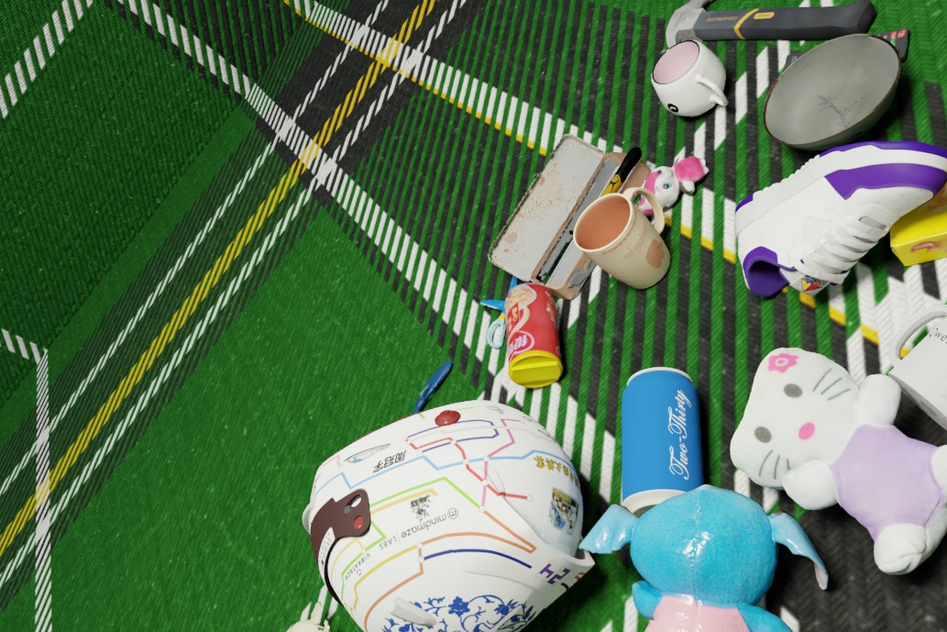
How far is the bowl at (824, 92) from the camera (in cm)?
92.6
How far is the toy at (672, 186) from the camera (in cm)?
106.0
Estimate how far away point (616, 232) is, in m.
0.962
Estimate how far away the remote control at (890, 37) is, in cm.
97.9
